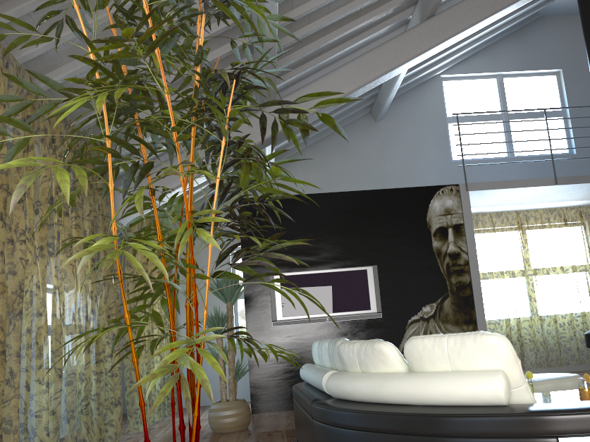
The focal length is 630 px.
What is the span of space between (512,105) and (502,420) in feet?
29.3

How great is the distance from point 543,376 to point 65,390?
18.3 feet

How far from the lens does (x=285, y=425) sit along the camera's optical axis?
612 cm

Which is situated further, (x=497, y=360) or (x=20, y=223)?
(x=20, y=223)

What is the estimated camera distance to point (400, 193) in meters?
7.94

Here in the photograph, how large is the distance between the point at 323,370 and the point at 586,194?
6.88 metres

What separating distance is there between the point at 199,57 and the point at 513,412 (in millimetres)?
1606

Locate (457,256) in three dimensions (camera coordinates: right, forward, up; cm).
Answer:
(204, 781, -44)

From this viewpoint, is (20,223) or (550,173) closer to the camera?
(550,173)

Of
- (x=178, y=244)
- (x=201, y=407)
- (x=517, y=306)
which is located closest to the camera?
(x=178, y=244)

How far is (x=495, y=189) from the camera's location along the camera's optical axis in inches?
314

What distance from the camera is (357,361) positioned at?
2817mm

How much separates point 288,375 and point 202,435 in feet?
5.63

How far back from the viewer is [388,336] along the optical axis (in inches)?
299

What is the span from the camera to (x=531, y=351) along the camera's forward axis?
45.5 ft

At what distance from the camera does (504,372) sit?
2.23 meters

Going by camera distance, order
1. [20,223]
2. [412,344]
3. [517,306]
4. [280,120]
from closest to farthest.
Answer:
[280,120], [412,344], [20,223], [517,306]

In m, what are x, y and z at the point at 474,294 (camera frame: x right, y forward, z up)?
(2.24, 7.72, -0.91)

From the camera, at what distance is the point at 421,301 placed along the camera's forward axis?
7689 mm

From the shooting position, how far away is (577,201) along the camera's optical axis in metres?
9.25

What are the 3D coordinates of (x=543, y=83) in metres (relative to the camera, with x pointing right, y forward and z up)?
(4.14, 10.26, 2.29)

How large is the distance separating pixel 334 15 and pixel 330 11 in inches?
2.4
